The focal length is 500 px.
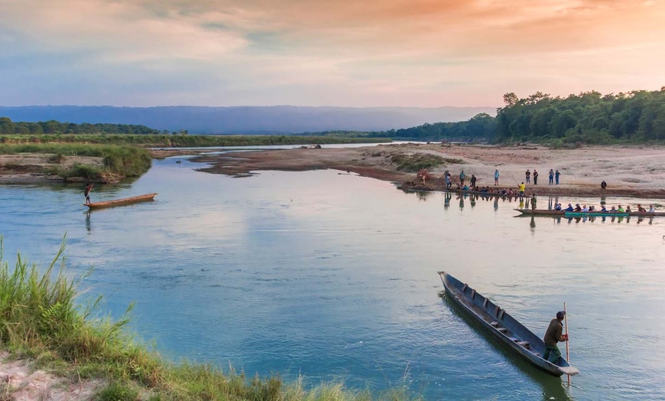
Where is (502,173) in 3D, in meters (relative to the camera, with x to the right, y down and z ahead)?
(17.69, -2.82, 51.91)

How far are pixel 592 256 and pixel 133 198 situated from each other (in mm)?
30101

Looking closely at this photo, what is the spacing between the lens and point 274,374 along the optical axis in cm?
1161

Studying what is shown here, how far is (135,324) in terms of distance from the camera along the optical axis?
14.5 metres

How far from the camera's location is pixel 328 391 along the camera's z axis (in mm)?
8938

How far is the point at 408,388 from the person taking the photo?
11.5 metres

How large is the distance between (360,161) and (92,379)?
71.6 metres

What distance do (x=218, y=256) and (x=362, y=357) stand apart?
10885 mm

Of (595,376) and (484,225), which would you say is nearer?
(595,376)

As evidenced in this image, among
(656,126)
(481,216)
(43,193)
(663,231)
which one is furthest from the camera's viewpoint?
(656,126)

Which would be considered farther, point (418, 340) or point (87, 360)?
point (418, 340)

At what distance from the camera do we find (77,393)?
7176mm

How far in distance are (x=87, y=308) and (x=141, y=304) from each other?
6570mm

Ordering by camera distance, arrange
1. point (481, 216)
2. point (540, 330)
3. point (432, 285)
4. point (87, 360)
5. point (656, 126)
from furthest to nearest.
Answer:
point (656, 126), point (481, 216), point (432, 285), point (540, 330), point (87, 360)

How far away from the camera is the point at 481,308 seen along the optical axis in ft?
51.1

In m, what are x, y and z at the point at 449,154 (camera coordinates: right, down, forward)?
(16.69, -6.58, 71.00)

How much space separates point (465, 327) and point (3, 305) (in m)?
11.9

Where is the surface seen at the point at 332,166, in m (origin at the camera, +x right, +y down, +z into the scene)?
(0.06, -5.08, 74.50)

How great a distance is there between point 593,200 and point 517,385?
1240 inches

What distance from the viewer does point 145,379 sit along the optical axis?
7.83 meters

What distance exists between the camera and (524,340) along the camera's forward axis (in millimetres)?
13289

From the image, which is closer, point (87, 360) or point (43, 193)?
point (87, 360)

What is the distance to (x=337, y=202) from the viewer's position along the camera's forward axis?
126 ft
